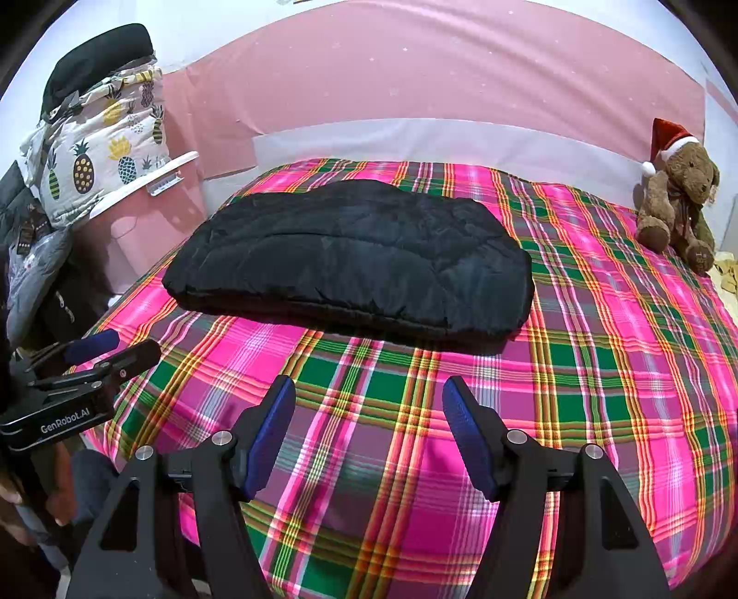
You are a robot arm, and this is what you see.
Estimate how far from the lens the pink sheet seen at (438, 70) is. Round it. (Use "null" if it's out of view.)
0.58 m.
